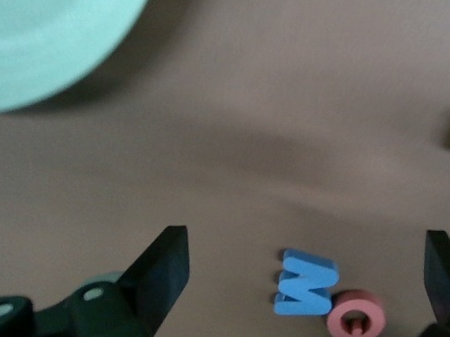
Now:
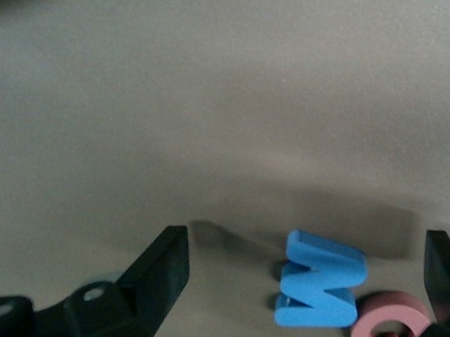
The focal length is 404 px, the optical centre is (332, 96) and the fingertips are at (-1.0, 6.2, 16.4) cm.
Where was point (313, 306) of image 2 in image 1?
[301, 300]
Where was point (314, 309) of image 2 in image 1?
[302, 302]
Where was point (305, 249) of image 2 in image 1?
[296, 261]
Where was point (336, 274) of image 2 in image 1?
[317, 278]
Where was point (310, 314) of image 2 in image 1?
[299, 306]
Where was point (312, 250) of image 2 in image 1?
[301, 262]
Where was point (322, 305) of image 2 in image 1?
[307, 300]
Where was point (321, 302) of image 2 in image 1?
[307, 297]
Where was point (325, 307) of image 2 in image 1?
[309, 301]
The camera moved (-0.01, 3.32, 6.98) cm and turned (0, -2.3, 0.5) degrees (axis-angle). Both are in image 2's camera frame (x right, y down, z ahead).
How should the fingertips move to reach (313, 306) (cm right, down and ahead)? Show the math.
Same point in image 1: (301, 300)
Lens distortion: small
Without the rotation = (301, 300) rotated by (0, 2.3, -0.5) degrees = (319, 300)
Parallax in x = 319 - 313 = 6 px, too small to triangulate
Estimated depth ~ 15.5 cm
Right of the camera = (x - centre x) * depth / focal length = (313 - 332) * 15.5 / 404 = -0.7 cm
Down from the camera = (y - centre y) * depth / focal length = (306 - 96) * 15.5 / 404 = 8.1 cm
Offset = (right, down, depth) - fingertips = (-0.7, 8.1, 15.5) - (-1.0, 6.2, 16.4) = (0.3, 1.9, -0.9) cm
Is that point where the fingertips would close? maybe
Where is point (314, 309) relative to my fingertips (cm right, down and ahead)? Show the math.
Same point in image 1: (302, 302)
Lens distortion: small
Without the rotation = (302, 302) rotated by (0, 2.3, -0.5) degrees = (320, 302)
Parallax in y = 302 - 309 = -7 px, too small to triangulate
Estimated depth ~ 15.5 cm
Right of the camera = (x - centre x) * depth / focal length = (314 - 332) * 15.5 / 404 = -0.7 cm
Down from the camera = (y - centre y) * depth / focal length = (309 - 96) * 15.5 / 404 = 8.2 cm
Offset = (right, down, depth) - fingertips = (-0.7, 8.2, 15.5) - (-1.0, 6.2, 16.4) = (0.3, 2.0, -0.9) cm
Is that point where the fingertips would close? no
